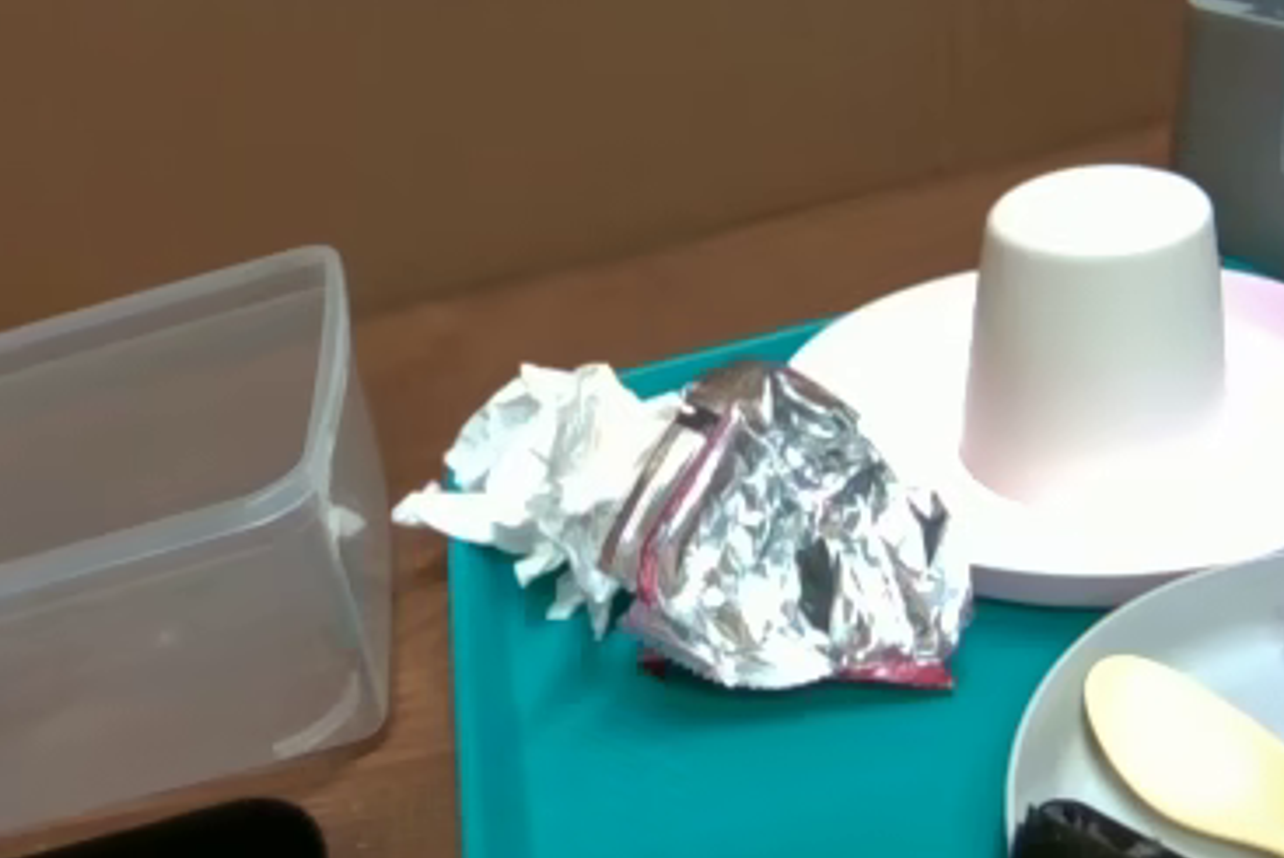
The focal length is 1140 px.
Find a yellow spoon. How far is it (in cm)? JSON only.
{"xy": [1194, 754], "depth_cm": 25.2}
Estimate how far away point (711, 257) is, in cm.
57.8
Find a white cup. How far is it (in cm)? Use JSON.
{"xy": [1093, 362], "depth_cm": 31.5}
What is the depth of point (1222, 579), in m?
0.28
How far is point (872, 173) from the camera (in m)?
0.59
